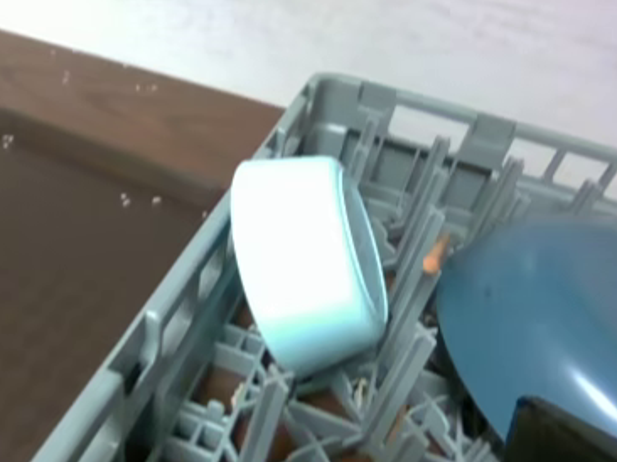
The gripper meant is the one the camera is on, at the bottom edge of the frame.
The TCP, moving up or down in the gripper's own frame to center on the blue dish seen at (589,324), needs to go 5.5 centimeters down.
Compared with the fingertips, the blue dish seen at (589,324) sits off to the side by 15.3 centimeters right.
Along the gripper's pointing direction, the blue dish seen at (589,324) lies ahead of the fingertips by 12.6 centimeters.
